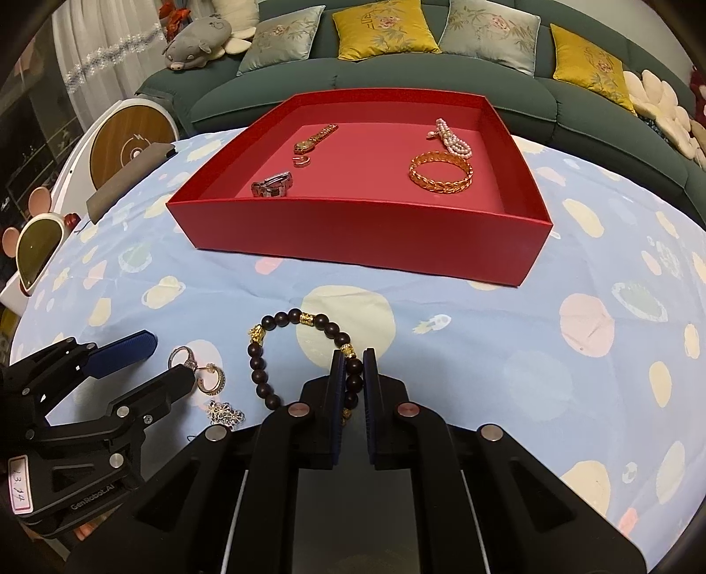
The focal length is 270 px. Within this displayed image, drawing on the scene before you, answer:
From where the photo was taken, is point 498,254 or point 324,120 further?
point 324,120

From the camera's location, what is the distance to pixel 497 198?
0.614ft

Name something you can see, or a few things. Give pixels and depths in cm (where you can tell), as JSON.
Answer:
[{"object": "silver ring", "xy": [181, 356]}, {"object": "gold hoop earring", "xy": [212, 380]}, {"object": "dark bead bracelet", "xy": [258, 375]}, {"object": "red tray", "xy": [353, 234], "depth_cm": 14.1}, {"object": "gold bangle", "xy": [439, 175]}]

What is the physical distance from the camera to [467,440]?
6.9 centimetres

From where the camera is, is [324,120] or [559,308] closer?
[559,308]

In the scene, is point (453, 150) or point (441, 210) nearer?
point (441, 210)

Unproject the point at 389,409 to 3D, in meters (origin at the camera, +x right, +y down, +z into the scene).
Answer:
(0.012, 0.040, 0.081)

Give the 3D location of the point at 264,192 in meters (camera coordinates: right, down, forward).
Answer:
(-0.076, -0.080, 0.212)

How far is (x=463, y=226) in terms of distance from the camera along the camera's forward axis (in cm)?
11.6

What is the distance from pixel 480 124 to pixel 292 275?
0.903ft

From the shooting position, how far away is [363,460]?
0.331 feet

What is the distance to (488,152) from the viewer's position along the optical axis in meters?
0.23

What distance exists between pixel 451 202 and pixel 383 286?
9.3 centimetres

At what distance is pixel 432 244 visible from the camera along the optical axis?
0.13 metres

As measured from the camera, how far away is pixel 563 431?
0.09 metres

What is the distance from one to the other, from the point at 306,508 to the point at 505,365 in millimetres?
116

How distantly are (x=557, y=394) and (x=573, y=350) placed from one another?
0.03 metres

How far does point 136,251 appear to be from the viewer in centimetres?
21.2
